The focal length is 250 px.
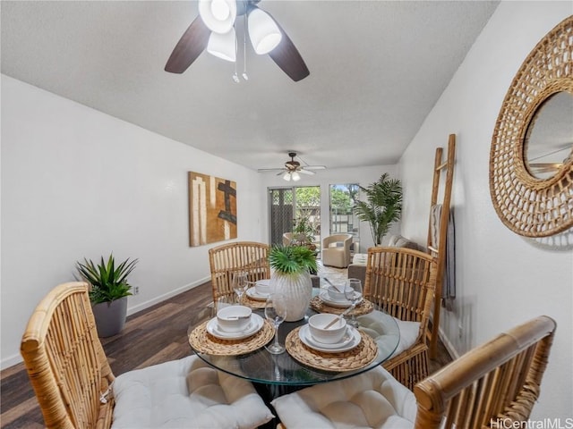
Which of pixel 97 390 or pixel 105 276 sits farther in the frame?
pixel 105 276

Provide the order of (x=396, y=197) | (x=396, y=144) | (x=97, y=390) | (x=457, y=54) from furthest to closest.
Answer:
(x=396, y=197)
(x=396, y=144)
(x=457, y=54)
(x=97, y=390)

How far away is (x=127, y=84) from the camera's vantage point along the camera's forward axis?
222cm

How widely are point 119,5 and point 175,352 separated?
2.54 metres

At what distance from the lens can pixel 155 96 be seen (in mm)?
2445

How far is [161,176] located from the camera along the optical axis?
360cm

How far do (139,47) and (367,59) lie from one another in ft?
5.31

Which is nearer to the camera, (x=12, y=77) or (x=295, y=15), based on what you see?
(x=295, y=15)

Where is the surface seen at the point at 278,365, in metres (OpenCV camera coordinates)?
(-0.03, 0.58, 0.96)

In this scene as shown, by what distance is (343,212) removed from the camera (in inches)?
258

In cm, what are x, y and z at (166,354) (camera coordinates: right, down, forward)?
(-106, 124, 221)

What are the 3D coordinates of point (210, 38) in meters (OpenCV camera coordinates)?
(-0.40, -0.92, 1.31)

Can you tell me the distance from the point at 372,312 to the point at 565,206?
94cm

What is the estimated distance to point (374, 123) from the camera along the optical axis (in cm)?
321

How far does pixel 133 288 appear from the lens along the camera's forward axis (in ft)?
10.3

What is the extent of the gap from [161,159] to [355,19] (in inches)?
122

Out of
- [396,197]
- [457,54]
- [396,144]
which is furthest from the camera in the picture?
[396,197]

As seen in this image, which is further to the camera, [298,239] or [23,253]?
[298,239]

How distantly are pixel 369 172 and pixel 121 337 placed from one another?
228 inches

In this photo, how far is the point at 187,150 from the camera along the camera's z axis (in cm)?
414

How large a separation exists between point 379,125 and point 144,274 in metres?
3.66

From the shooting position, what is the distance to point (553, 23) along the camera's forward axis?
1010 mm

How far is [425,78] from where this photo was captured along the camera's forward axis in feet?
6.97
